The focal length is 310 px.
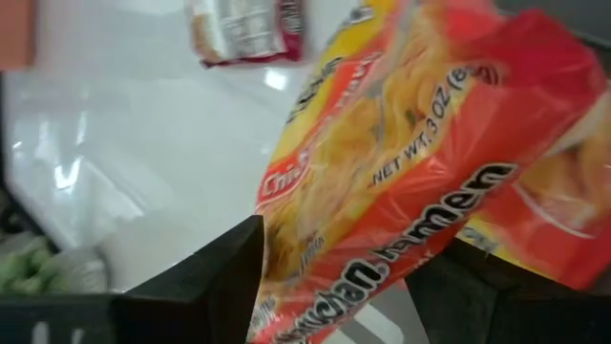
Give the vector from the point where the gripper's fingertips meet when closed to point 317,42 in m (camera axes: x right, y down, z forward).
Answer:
(-0.003, -0.124, 0.135)

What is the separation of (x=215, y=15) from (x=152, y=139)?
0.191 metres

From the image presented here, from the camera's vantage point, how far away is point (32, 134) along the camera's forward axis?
0.570 metres

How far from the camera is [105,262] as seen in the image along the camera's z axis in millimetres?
490

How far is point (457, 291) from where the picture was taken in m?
0.072

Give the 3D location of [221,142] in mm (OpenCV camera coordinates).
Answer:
(-90, -33, 318)

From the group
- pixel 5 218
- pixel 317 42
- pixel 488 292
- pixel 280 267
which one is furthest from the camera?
pixel 5 218

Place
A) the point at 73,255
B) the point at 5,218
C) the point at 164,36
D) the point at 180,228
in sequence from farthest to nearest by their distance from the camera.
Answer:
the point at 5,218 > the point at 73,255 > the point at 180,228 > the point at 164,36

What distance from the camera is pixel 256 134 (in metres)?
0.292

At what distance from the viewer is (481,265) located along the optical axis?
6.6cm

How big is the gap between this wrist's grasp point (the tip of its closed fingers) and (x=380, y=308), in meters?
0.177

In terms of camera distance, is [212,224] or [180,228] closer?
[212,224]

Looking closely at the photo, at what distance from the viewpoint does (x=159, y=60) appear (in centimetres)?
34.8

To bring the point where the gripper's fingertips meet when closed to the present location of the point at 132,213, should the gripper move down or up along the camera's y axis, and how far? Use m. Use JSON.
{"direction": "down", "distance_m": 0.035}

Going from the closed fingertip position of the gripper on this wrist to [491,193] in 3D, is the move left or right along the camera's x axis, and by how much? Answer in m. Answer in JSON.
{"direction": "right", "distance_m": 0.028}

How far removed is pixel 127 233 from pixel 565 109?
509 mm

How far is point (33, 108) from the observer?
549 mm

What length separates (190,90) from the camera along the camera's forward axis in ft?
1.082

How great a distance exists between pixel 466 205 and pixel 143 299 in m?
0.061

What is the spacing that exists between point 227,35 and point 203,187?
0.165m

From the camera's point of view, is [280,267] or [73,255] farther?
[73,255]

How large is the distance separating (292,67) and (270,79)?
0.025m

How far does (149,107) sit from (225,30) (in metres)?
0.178

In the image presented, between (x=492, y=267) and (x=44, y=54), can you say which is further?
(x=44, y=54)

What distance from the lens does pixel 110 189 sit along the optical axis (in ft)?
1.486

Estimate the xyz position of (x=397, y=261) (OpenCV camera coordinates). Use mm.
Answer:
(21, 21, 74)

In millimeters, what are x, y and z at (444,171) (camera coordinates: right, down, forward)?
(27, -1, 62)
